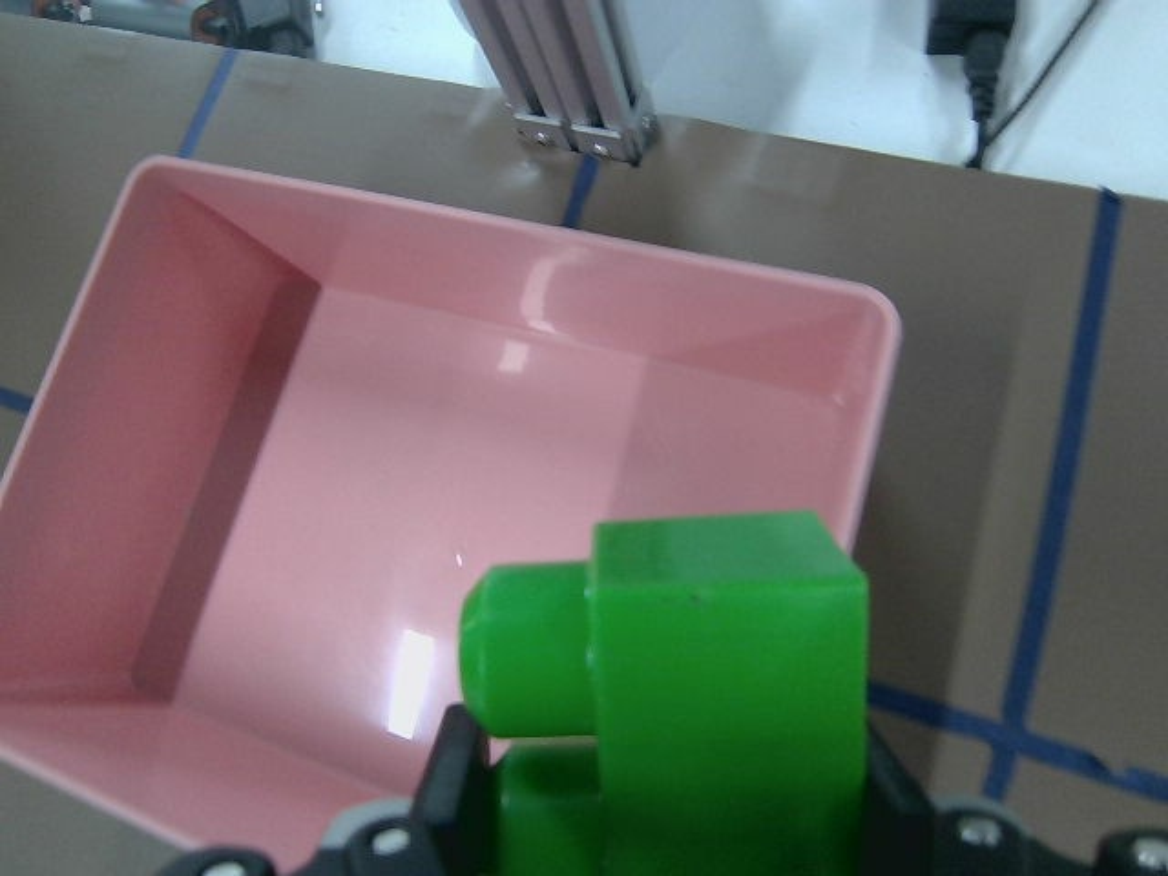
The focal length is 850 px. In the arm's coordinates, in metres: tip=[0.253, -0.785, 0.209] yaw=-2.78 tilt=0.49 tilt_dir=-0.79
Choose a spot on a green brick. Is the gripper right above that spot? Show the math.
Green brick: pixel (712, 694)
Spot straight below the gripper: (727, 734)
Error right in the picture ≈ 0.016 m
Error up in the picture ≈ 0.007 m
Picture right, in the arm's axes = (cos(yaw), sin(yaw)) = (cos(-2.78), sin(-2.78)) = (-0.935, -0.354)
Picture up, in the arm's axes = (-sin(yaw), cos(yaw)) = (0.354, -0.935)
Move = error right × picture right + error up × picture up = 0.016 × (-0.935, -0.354) + 0.007 × (0.354, -0.935) = (-0.012, -0.012) m
Target = tip + move = (0.253, -0.785) + (-0.012, -0.012) = (0.241, -0.797) m
Distance to move = √((-0.012)² + (-0.012)²) = 0.017 m
Lined up (within 0.02 m)? 0.017 < 0.02, so yes
